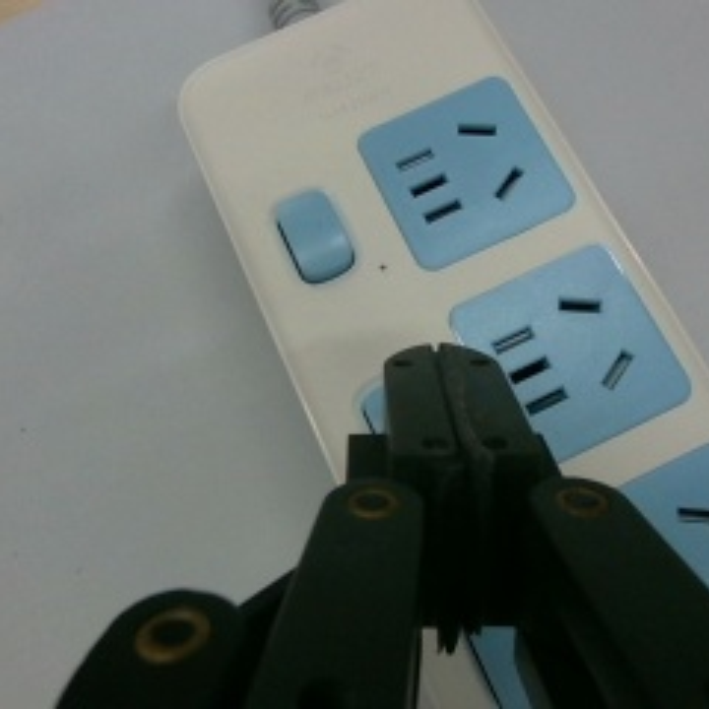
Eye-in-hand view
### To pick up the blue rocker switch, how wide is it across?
Looks like 1.1 cm.

